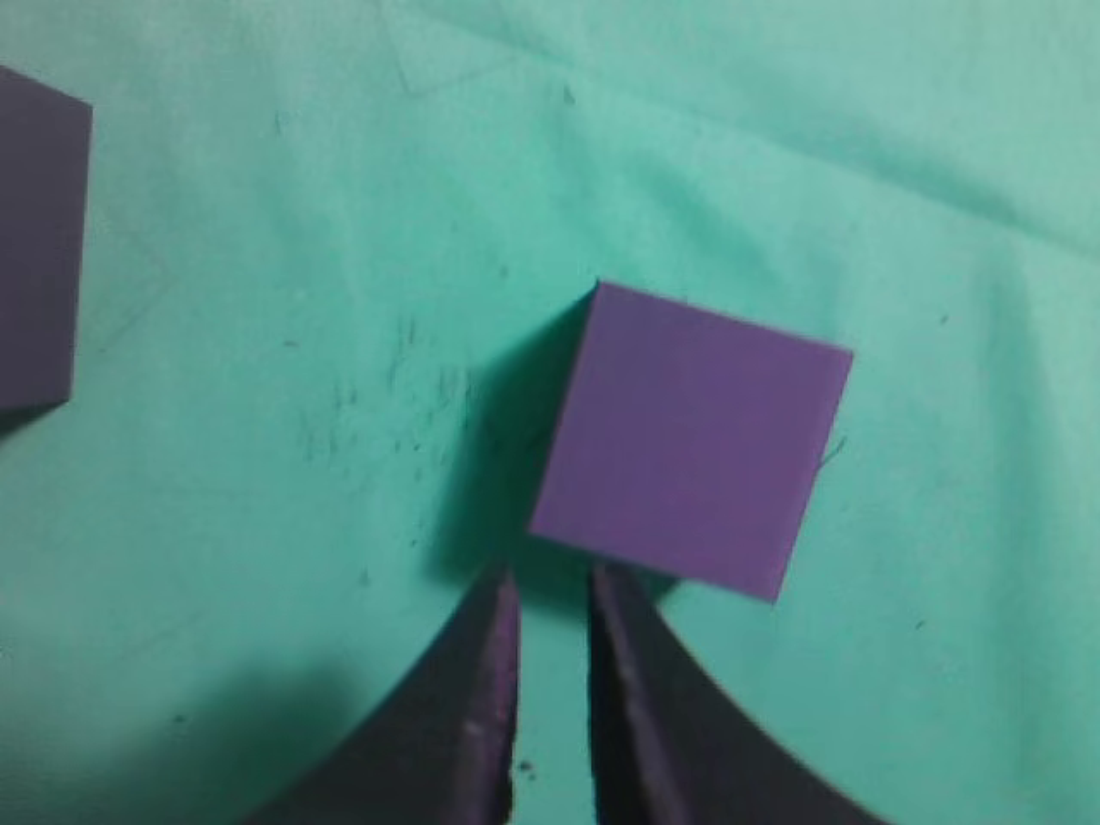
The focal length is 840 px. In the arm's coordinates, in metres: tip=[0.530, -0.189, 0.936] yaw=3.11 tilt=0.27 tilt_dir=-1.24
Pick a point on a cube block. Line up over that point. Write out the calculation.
Cube block: at (691, 440)
Going straight down, the gripper lands at: (567, 455)
Gap right in the image ≈ 0.026 m
Gap up in the image ≈ 0.003 m
Image right, in the arm's axes = (cos(yaw), sin(yaw)) = (cos(3.11), sin(3.11)) = (-1.000, 0.032)
Image up, in the arm's axes = (-sin(yaw), cos(yaw)) = (-0.032, -1.000)
Move = gap right × image right + gap up × image up = 0.026 × (-1.000, 0.032) + 0.003 × (-0.032, -1.000) = (-0.026, -0.002) m
Target = tip + move = (0.530, -0.189) + (-0.026, -0.002) = (0.504, -0.191) m
Distance to move = √((-0.026)² + (-0.002)²) = 0.026 m
Lined up already (within 0.02 m)? 0.026 ≥ 0.02, so no
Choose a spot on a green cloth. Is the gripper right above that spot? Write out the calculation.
Green cloth: at (346, 207)
Going straight down, the gripper lands at: (567, 455)
Gap right in the image ≈ -0.062 m
Gap up in the image ≈ 0.053 m
Image right, in the arm's axes = (cos(yaw), sin(yaw)) = (cos(3.11), sin(3.11)) = (-1.000, 0.032)
Image up, in the arm's axes = (-sin(yaw), cos(yaw)) = (-0.032, -1.000)
Move = gap right × image right + gap up × image up = -0.062 × (-1.000, 0.032) + 0.053 × (-0.032, -1.000) = (0.060, -0.055) m
Target = tip + move = (0.530, -0.189) + (0.060, -0.055) = (0.590, -0.244) m
Distance to move = √(0.060² + (-0.055)²) = 0.081 m
Lined up (within 0.02 m)? 0.081 ≥ 0.02, so no
